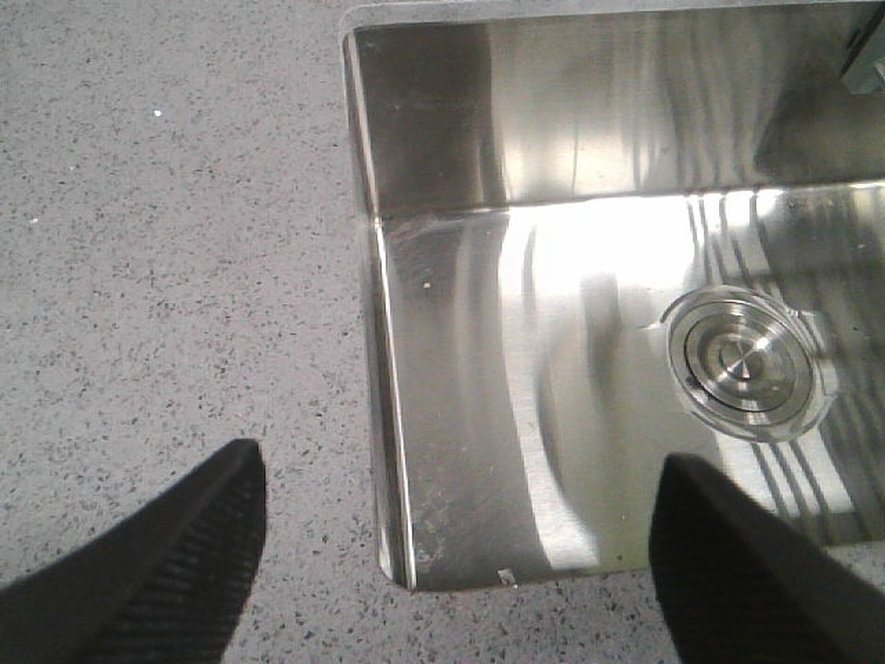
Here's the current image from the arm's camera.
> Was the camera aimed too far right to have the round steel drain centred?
no
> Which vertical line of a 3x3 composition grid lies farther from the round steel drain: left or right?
left
